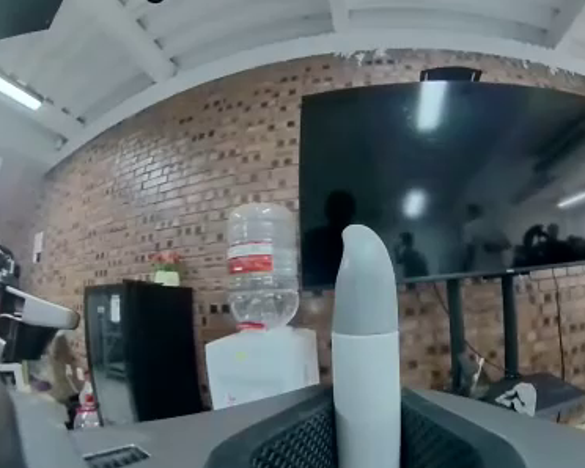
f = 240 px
Would you say point (159, 270) or point (342, 96) is farther from the camera?
A. point (342, 96)
B. point (159, 270)
Answer:
B
I'd like the distance from the camera to point (493, 115).
A. 60cm
B. 107cm
C. 190cm
Answer:
A
I'd like the distance from the camera to point (176, 212).
A. 81cm
B. 273cm
C. 149cm
Answer:
C
Point (419, 146): less than 30cm from camera?
A. Yes
B. No
Answer:
B
Find the depth of point (230, 330).
A. 175cm
B. 120cm
Answer:
B
Could you estimate how far point (274, 85) is from the camera?
A. 321cm
B. 149cm
Answer:
B
